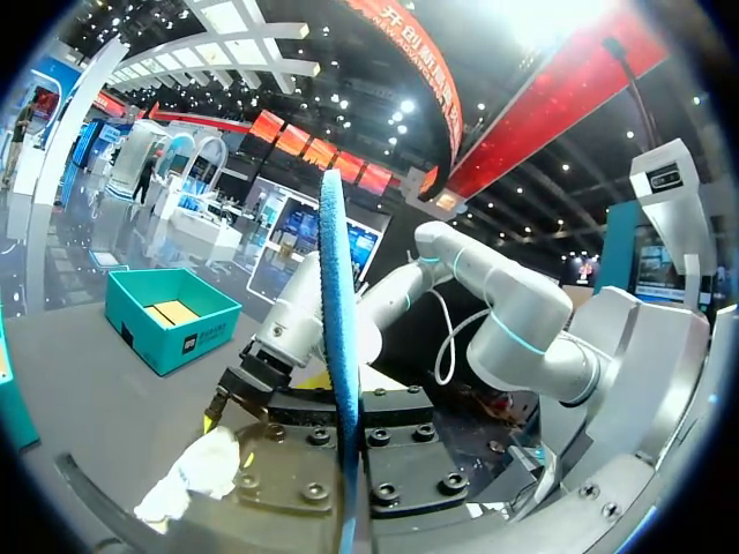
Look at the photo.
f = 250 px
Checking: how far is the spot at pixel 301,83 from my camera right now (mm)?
The depth is 4490 millimeters.

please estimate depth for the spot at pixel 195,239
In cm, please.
Approximately 402.0 centimeters.

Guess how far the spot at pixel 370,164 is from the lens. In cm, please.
The camera is 639.3 centimeters from the spot at pixel 370,164.

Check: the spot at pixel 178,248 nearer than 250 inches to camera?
Yes.

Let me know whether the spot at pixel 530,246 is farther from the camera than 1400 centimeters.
No.

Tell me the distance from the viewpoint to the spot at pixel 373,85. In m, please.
It's roughly 3.876 meters from the lens.

